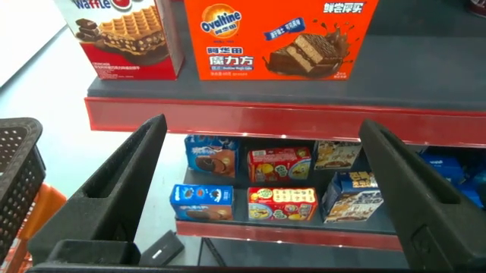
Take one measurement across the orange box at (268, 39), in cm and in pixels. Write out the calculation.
Physical size ≈ 15.6 cm
Endpoints: (192, 39), (362, 39)
Size in the image = 362 − 192 = 170 px
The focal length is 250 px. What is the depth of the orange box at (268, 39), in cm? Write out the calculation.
Distance from the camera = focal length × physical size ÷ size in the image = 250 × 15.6 ÷ 170 = 22.9 cm
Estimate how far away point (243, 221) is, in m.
0.512
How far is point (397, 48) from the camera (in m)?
0.291
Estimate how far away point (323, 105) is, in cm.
24.0
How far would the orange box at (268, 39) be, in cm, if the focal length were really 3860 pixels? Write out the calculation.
Distance from the camera = focal length × physical size ÷ size in the image = 3860 × 15.6 ÷ 170 = 354.2 cm
